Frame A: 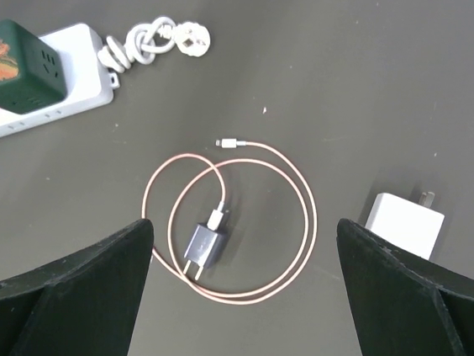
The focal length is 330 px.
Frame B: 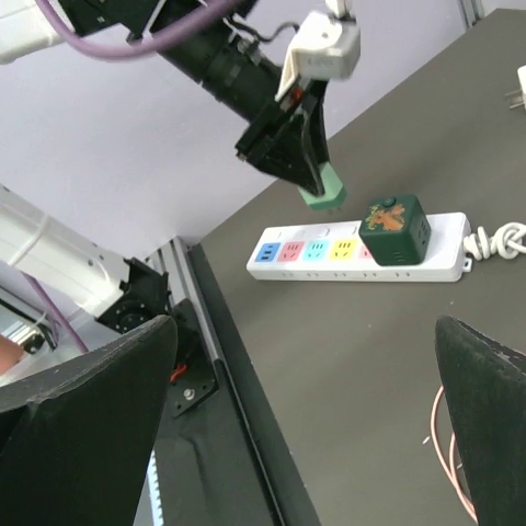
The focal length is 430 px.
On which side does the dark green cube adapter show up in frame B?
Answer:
right
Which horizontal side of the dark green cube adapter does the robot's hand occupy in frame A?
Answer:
right
